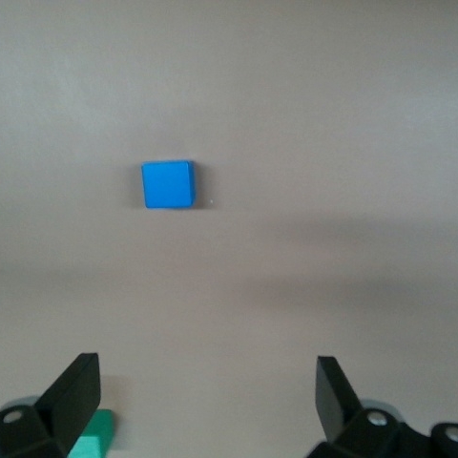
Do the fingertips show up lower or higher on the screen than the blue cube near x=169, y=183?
lower
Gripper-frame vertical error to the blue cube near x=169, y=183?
8.2 cm up
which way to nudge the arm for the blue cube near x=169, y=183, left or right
left
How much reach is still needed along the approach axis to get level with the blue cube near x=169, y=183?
about 24.8 cm
